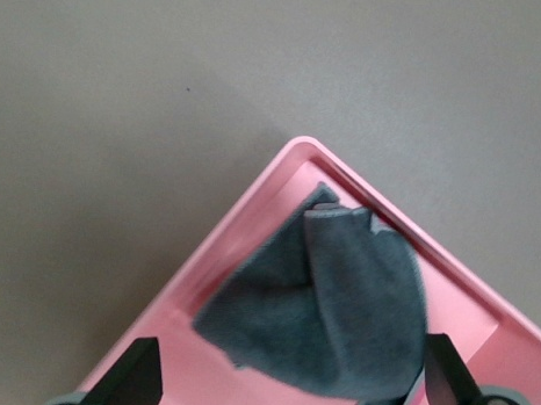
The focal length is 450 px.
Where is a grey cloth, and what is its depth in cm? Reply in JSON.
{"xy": [319, 312], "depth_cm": 36.5}
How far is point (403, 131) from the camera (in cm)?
38.3
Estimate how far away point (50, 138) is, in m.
0.39
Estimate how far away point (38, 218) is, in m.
0.39
